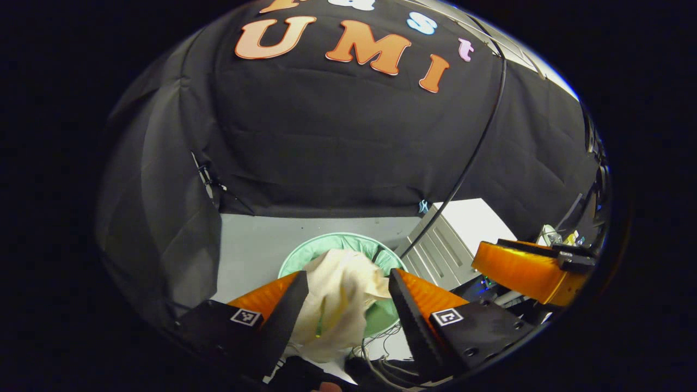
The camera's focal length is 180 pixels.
I'd like the distance from the camera to the spot at 468,211.
A. 0.725 m
B. 1.018 m
A
How far away from the viewer does the spot at 482,178 sit?
A. 3.862 m
B. 2.256 m
C. 0.770 m
D. 1.318 m
C
If you measured from the camera, would the spot at 321,195 or the spot at 434,227 be closer?
A. the spot at 434,227
B. the spot at 321,195
A
Less than 0.3 m from the camera: is that where the spot at 445,110 is?
A. No
B. Yes
A
how far the spot at 434,227 from the spot at 482,178
A. 0.977 m
B. 0.472 m
B
How far away from the viewer does the spot at 294,211 sit?
A. 4.299 m
B. 1.092 m
C. 8.529 m
D. 2.167 m
B
Please tell me the depth of the spot at 488,201 as seen from the camera.
A. 1.245 m
B. 1.866 m
C. 0.830 m
C
Estimate the distance that separates the spot at 321,195 and the spot at 294,211.
A. 0.122 m
B. 0.067 m
C. 0.414 m
D. 0.225 m
D
